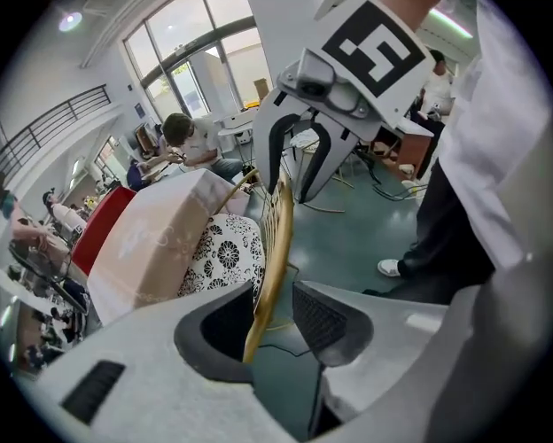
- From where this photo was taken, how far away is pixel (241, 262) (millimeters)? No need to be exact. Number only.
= 402
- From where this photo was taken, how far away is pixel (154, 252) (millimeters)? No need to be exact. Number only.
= 260
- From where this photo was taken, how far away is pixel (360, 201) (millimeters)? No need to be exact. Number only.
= 1007
